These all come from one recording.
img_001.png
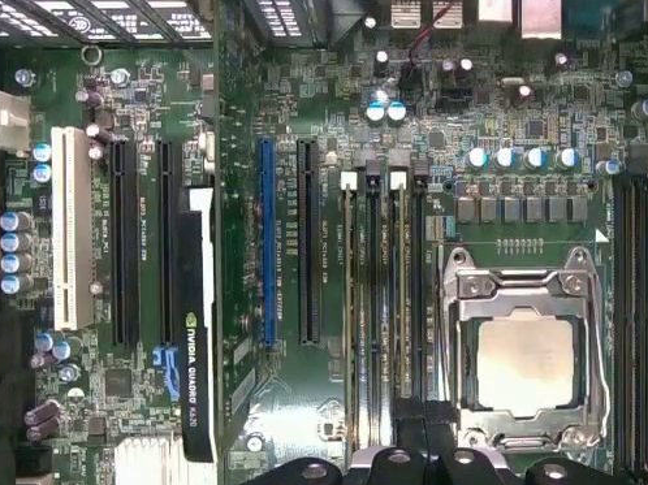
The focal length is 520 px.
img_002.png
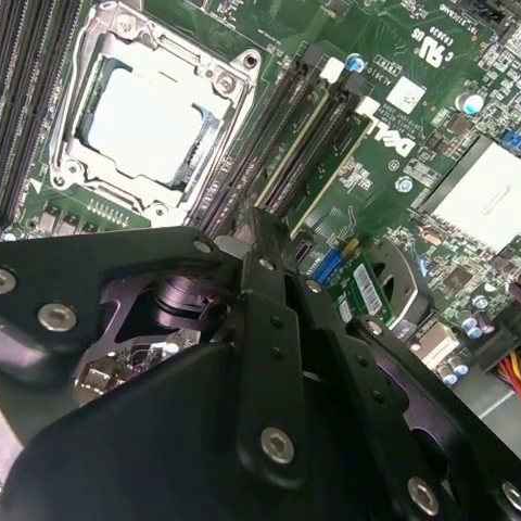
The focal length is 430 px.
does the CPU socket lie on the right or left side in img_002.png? Left
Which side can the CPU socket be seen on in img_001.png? Right
